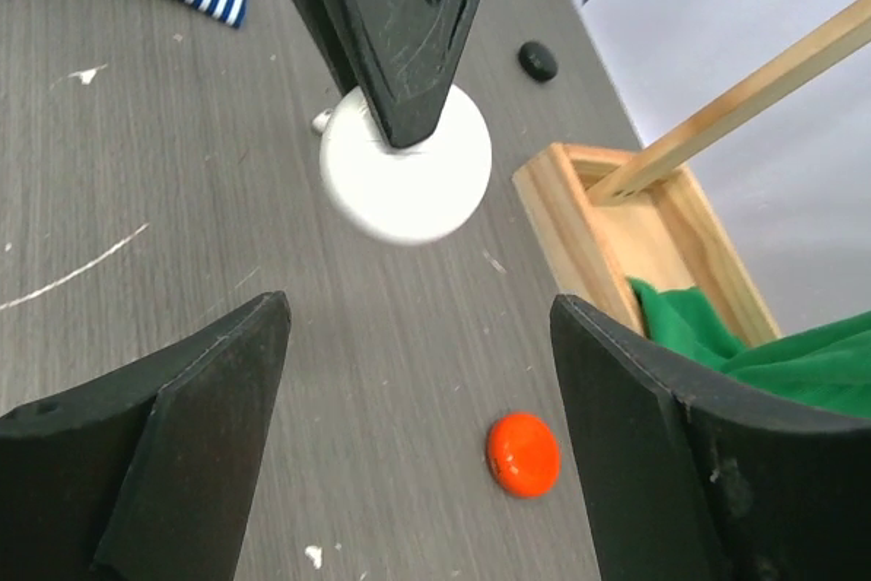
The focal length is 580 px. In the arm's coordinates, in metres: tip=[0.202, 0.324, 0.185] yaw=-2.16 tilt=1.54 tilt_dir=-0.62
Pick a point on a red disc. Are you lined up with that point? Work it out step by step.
Red disc: at (523, 448)
Going straight down, the gripper lands at: (202, 461)
Error right in the image ≈ 0.179 m
Error up in the image ≈ 0.032 m
Image right, in the arm's axes = (cos(yaw), sin(yaw)) = (cos(-2.16), sin(-2.16)) = (-0.556, -0.831)
Image up, in the arm's axes = (-sin(yaw), cos(yaw)) = (0.831, -0.556)
Move = error right × image right + error up × image up = 0.179 × (-0.556, -0.831) + 0.032 × (0.831, -0.556) = (-0.073, -0.167) m
New position = tip + move = (0.202, 0.324) + (-0.073, -0.167) = (0.129, 0.157) m
Distance to move = √((-0.073)² + (-0.167)²) = 0.182 m
Lined up (within 0.02 m)? 0.182 ≥ 0.02, so no
